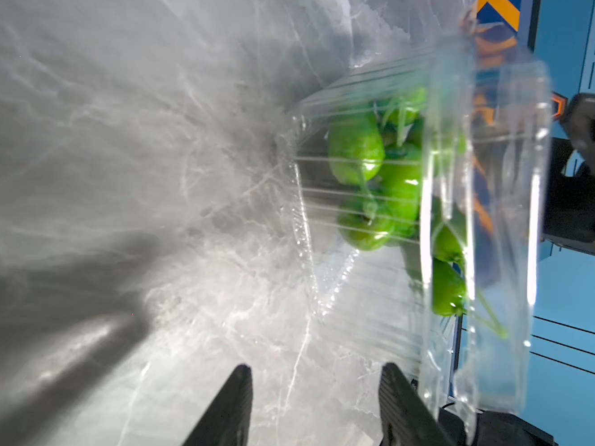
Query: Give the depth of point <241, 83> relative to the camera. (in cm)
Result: 11.6 cm
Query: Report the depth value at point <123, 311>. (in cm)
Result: 9.7 cm
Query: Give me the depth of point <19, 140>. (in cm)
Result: 7.3 cm
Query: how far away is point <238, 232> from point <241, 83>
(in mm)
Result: 55 mm
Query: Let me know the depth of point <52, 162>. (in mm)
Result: 78 mm
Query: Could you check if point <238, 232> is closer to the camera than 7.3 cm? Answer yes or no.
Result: No
